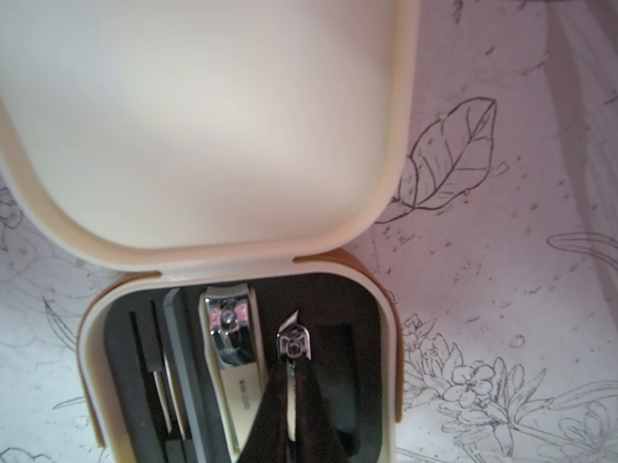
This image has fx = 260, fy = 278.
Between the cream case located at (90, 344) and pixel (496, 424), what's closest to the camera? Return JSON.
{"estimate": "cream case located at (90, 344)"}
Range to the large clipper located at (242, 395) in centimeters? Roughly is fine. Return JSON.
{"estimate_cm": 9}
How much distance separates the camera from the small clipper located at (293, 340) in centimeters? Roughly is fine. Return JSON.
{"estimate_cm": 9}
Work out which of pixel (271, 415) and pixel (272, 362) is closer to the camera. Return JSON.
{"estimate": "pixel (271, 415)"}
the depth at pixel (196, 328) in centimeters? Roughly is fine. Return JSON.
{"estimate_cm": 9}
